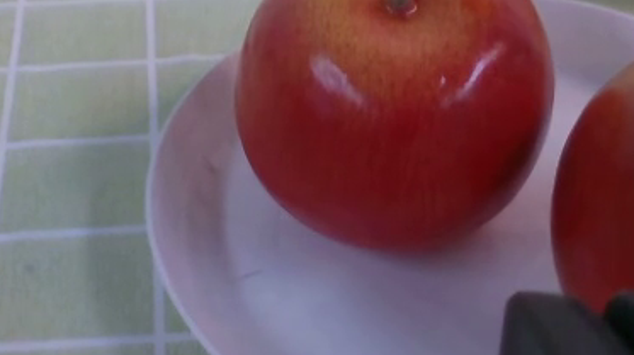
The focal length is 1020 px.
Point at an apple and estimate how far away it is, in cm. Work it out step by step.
Location: (395, 84)
Edge pixels: (246, 38), (542, 137)
Span in pixels = √((542 - 246)² + (137 - 38)²) = 312 px
Physical span ≈ 7.6 cm
Distance = focal length · physical span / span in pixels = 1020 · 7.6 / 312 = 24.8 cm
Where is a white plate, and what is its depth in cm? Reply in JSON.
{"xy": [364, 350], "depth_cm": 25.8}
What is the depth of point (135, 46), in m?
0.363
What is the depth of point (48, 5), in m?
0.385
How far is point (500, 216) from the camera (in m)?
0.289
